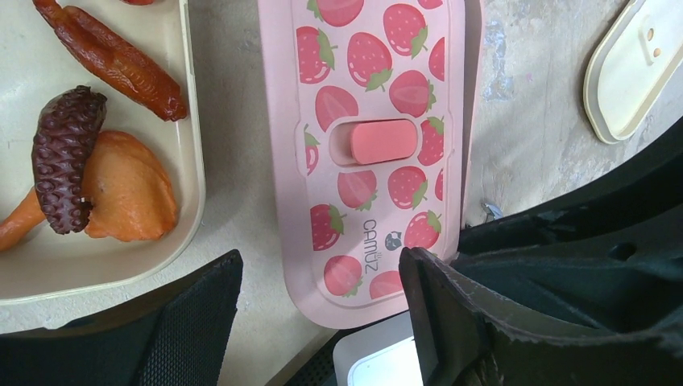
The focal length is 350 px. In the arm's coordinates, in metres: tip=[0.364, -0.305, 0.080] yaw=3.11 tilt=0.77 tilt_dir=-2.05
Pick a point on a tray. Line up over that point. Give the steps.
Tray: pixel (55, 265)
Spot straight below the gripper: (320, 245)
Gap right in the image: about -0.108 m
Gap up in the image: about -0.006 m
Image right, in the arm's axes = (cos(yaw), sin(yaw)) = (cos(3.11), sin(3.11)) = (-1.000, 0.032)
Image up, in the arm's axes = (-sin(yaw), cos(yaw)) = (-0.032, -1.000)
Move = gap right * image right + gap up * image up = -0.108 * (-1.000, 0.032) + (-0.006) * (-0.032, -1.000) = (0.108, 0.003) m
New position = tip + move = (0.364, -0.305) + (0.108, 0.003) = (0.472, -0.302) m
Length of the move = sqrt(0.108^2 + 0.003^2) = 0.108 m
Lined up before the move (within 0.02 m)? 0.108 >= 0.02, so no
